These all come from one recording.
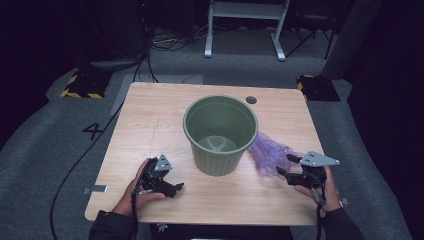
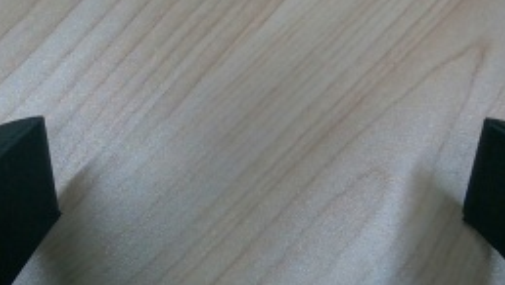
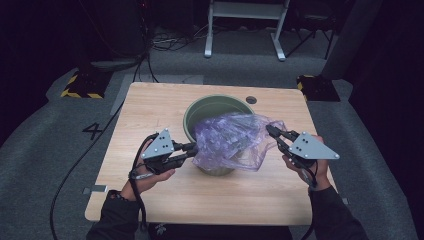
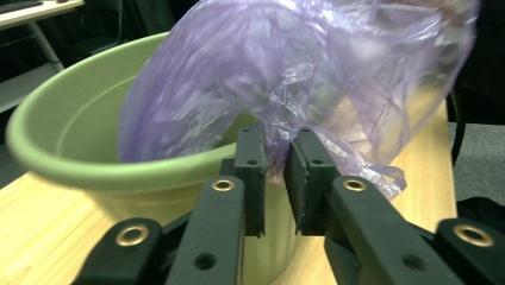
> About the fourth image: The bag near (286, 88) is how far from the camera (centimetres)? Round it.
About 11 cm
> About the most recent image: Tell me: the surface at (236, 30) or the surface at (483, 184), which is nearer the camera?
The surface at (236, 30)
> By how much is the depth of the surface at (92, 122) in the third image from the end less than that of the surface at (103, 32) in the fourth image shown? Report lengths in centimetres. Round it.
197 cm
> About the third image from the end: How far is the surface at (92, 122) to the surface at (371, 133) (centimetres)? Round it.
About 7 cm
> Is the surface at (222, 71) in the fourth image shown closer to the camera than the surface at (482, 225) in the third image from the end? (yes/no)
No
